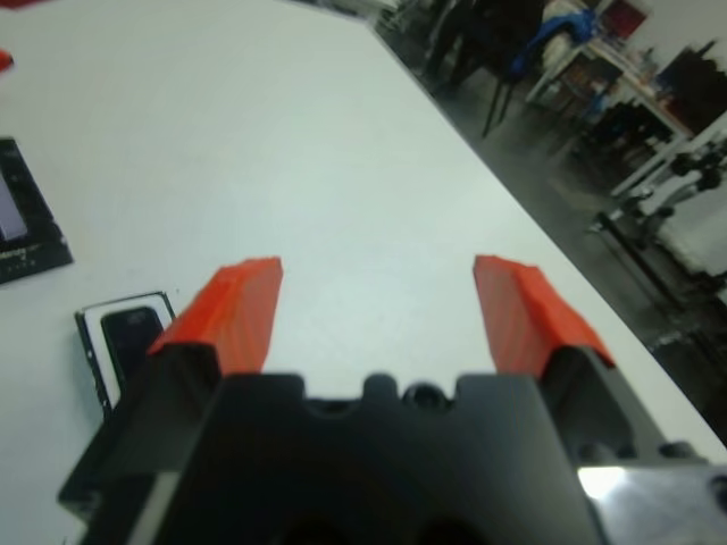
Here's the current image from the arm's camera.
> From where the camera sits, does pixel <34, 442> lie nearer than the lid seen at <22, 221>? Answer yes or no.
yes
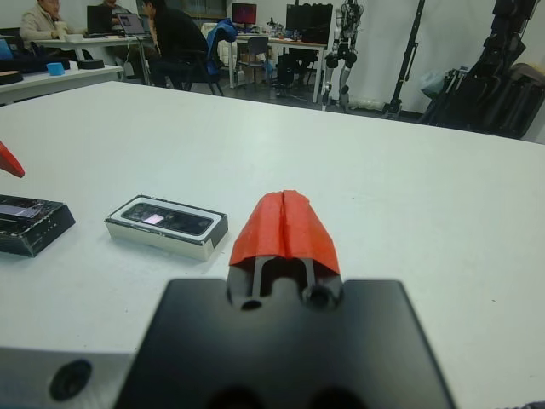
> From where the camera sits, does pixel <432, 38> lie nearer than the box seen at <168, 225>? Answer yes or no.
no
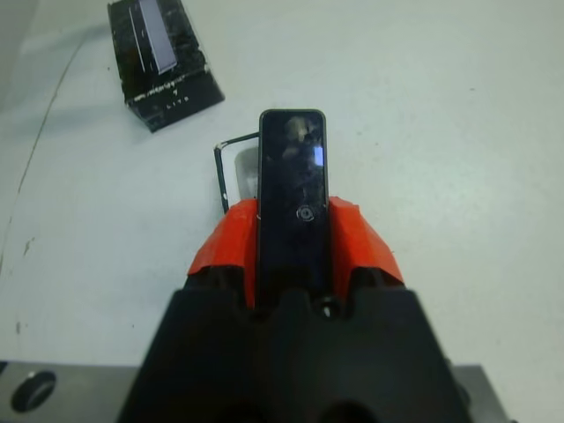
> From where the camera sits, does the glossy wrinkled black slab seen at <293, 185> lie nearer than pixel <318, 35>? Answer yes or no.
yes
